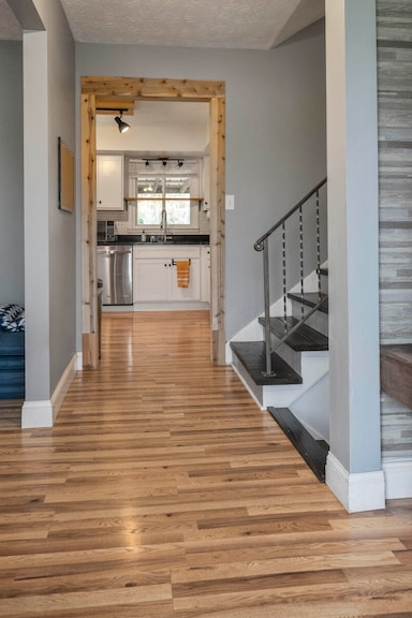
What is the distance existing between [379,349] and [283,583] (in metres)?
0.84

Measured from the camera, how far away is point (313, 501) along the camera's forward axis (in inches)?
79.4

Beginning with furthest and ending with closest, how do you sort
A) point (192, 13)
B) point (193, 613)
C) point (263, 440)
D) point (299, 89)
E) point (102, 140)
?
point (102, 140) > point (299, 89) > point (192, 13) > point (263, 440) > point (193, 613)

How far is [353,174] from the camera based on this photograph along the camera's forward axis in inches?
71.0

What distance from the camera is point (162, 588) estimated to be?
1542mm

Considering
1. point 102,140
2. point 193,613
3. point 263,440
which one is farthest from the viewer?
point 102,140

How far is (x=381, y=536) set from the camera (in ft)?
5.86

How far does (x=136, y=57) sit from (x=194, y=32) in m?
0.52

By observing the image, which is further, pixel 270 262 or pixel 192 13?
pixel 270 262

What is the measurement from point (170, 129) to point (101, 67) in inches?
129

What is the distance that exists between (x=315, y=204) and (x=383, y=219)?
2197 millimetres

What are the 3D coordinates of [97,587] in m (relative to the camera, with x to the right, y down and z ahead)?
(-0.31, 0.78, 1.55)

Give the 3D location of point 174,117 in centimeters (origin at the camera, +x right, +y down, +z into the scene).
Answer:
(-42, -253, 631)

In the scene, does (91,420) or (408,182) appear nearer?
(408,182)

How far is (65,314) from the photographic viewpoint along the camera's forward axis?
11.2 ft

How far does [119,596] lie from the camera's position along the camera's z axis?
1.51 m

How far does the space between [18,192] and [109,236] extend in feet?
13.1

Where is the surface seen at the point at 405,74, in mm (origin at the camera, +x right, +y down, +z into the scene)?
(772, -911, 1840)

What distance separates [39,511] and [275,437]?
3.92 ft

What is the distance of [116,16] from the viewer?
3.14 metres

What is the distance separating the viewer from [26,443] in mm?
2605

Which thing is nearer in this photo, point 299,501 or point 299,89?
point 299,501

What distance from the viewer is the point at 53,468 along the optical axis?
2.33 meters
